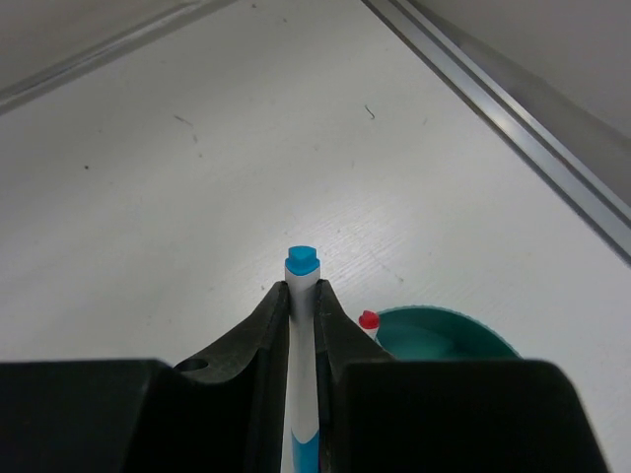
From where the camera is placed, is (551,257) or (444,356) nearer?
(444,356)

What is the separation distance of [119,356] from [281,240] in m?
0.170

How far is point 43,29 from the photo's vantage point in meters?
0.409

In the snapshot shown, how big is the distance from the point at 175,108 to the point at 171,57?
0.074 m

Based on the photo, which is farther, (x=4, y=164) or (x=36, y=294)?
(x=4, y=164)

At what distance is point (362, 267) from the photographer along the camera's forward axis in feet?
1.162

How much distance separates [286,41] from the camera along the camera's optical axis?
449 millimetres

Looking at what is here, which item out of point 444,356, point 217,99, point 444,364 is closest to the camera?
point 444,364

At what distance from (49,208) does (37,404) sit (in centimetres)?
42.2

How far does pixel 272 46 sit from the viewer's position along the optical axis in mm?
447

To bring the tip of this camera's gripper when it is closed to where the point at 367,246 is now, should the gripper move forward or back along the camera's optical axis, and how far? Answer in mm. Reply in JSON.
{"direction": "forward", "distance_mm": 212}

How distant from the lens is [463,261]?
35.5 centimetres

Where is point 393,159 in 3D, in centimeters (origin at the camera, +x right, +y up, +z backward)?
(7.7, 8.1, -39.4)

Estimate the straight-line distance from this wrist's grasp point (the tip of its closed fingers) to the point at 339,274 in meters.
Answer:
0.205

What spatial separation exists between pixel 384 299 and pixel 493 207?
142 mm

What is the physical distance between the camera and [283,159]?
1.292 feet

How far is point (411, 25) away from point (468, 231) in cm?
27.5

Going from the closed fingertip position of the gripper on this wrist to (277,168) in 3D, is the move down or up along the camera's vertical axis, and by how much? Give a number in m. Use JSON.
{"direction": "up", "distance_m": 0.091}

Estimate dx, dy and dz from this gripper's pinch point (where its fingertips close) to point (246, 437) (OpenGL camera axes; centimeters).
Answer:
(-0.5, -1.0, 9.1)

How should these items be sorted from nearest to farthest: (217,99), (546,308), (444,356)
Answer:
(444,356), (546,308), (217,99)

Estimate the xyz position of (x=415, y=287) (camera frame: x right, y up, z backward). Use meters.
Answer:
(0.087, -0.043, -0.347)

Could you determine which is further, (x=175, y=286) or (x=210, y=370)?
(x=175, y=286)

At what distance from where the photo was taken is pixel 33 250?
362 millimetres

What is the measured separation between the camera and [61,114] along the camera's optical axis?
1.365 feet

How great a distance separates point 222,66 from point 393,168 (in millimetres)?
227

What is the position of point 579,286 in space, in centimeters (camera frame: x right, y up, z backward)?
(23.5, -4.2, -34.6)

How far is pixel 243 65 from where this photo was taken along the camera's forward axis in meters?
0.437
